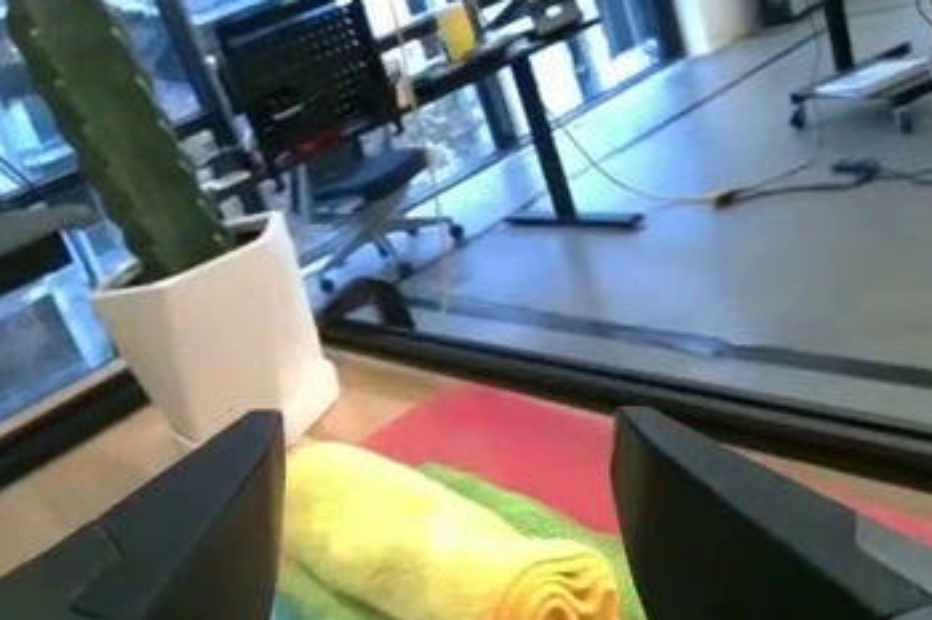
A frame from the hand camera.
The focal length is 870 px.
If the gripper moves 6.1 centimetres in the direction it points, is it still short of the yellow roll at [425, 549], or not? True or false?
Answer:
True
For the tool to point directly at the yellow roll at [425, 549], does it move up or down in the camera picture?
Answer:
down
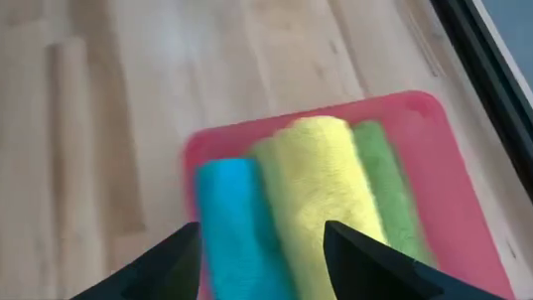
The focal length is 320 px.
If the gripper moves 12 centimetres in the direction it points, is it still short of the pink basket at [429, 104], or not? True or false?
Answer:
True
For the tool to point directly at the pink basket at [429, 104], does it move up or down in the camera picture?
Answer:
up
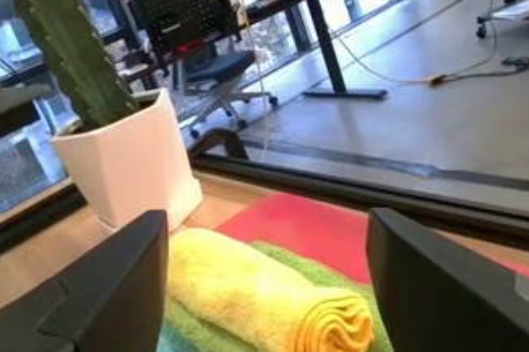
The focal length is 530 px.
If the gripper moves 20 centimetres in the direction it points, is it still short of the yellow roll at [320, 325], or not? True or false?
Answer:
False
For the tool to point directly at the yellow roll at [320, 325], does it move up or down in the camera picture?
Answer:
down
